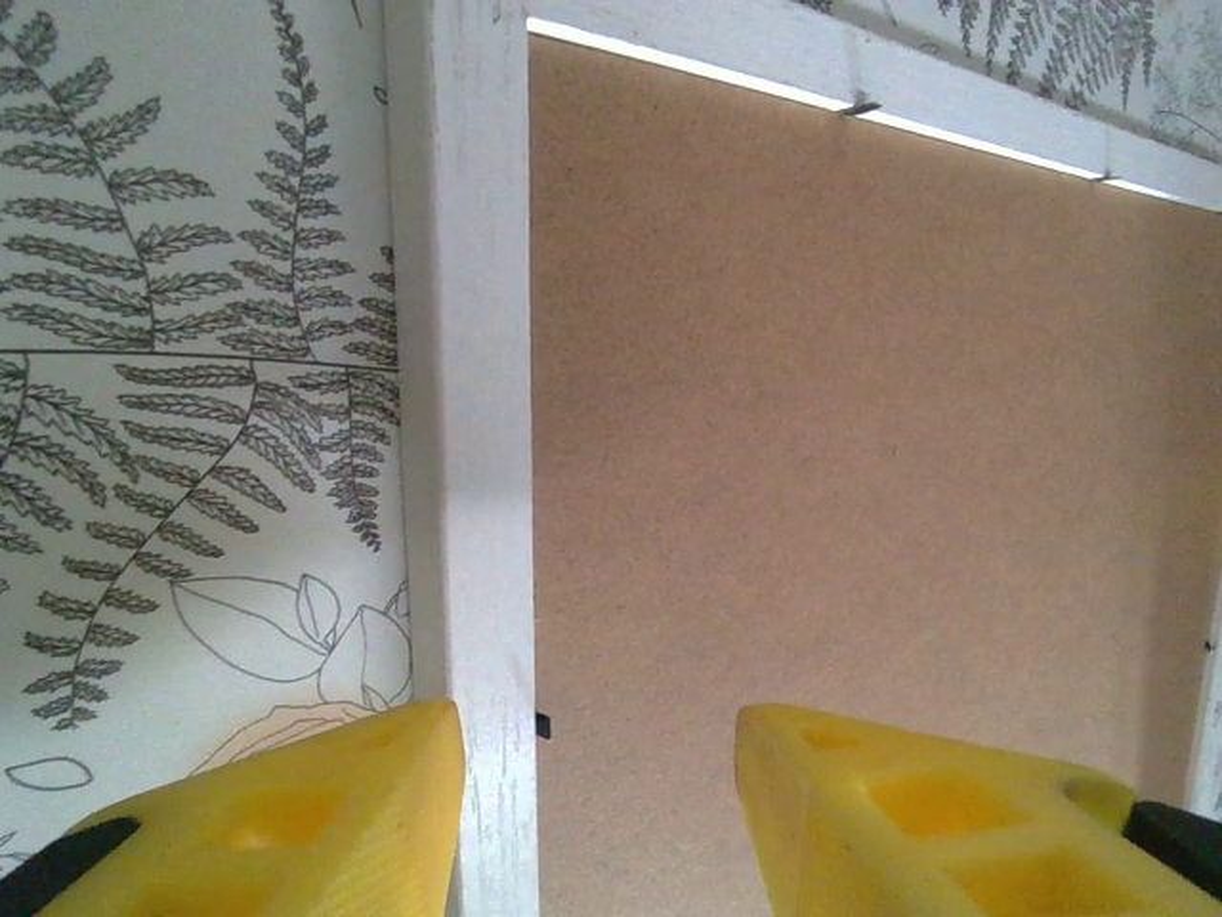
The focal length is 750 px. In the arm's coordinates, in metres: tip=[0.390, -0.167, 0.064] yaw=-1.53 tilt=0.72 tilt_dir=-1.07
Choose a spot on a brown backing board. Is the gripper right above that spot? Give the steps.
Brown backing board: pixel (881, 386)
Going straight down, the gripper lands at: (496, 645)
Offset right in the picture ~ 0.116 m
Offset up in the picture ~ 0.035 m
Picture right, in the arm's axes = (cos(yaw), sin(yaw)) = (cos(-1.53), sin(-1.53)) = (0.041, -0.999)
Picture up, in the arm's axes = (-sin(yaw), cos(yaw)) = (0.999, 0.041)
Move = offset right * picture right + offset up * picture up = 0.116 * (0.041, -0.999) + 0.035 * (0.999, 0.041) = (0.040, -0.114) m
New position = tip + move = (0.390, -0.167) + (0.040, -0.114) = (0.430, -0.281) m
Length of the move = sqrt(0.040**2 + (-0.114)**2) = 0.121 m
Lined up (within 0.02 m)? 0.121 >= 0.02, so no
